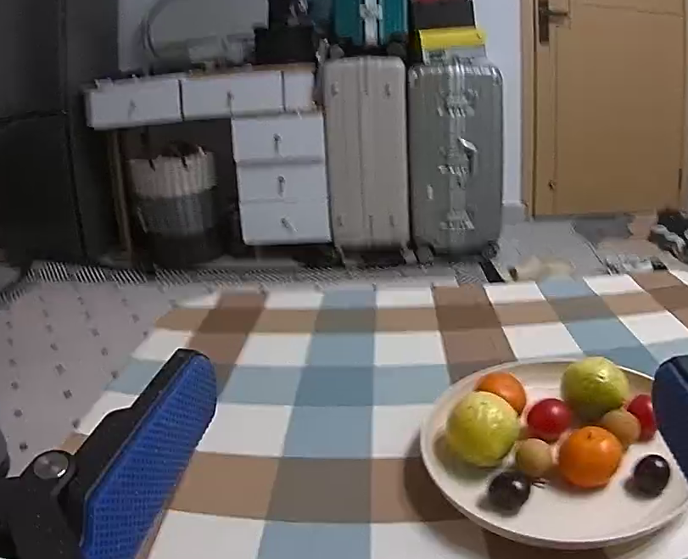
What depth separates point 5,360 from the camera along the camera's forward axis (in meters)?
1.340

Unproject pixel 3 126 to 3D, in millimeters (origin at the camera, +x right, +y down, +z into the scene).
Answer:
(-1509, -575, 1846)

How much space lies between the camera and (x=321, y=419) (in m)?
0.401

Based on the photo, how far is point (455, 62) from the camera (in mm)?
1749

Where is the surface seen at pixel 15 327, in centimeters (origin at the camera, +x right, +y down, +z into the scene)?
(-113.7, 20.6, 153.8)

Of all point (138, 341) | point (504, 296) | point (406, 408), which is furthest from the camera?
point (138, 341)

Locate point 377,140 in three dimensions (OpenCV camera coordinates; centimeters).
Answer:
(11.2, -49.2, 180.6)

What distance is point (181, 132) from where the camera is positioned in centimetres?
217.7

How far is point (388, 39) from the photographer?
1738 millimetres

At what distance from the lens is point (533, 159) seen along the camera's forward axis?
2263 millimetres

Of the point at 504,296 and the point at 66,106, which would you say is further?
the point at 66,106

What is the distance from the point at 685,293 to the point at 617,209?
2053mm

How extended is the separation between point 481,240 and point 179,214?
115.4 cm

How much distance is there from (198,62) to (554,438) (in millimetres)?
2076

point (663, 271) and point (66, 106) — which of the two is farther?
point (66, 106)

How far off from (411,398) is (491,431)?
0.120 m

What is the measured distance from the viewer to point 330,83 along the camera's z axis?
1.748 meters

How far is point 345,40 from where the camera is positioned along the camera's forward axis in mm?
1754

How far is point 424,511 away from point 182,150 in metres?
1.984

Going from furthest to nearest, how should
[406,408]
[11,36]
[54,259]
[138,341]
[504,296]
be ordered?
1. [54,259]
2. [11,36]
3. [138,341]
4. [504,296]
5. [406,408]

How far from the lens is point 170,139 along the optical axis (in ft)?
7.243

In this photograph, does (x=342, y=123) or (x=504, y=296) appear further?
(x=342, y=123)

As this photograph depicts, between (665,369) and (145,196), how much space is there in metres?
2.052
